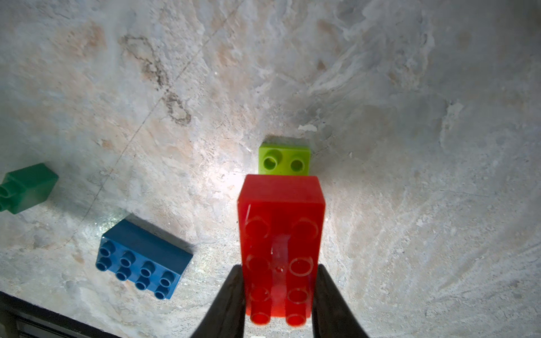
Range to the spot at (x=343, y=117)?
I'd say 114 mm.
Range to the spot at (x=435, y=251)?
I'd say 139 mm.
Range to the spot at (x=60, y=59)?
I'd say 113 mm.
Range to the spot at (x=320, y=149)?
I'd say 121 mm.
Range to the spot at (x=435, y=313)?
I'd say 160 mm.
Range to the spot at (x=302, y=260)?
I'd say 75 mm.
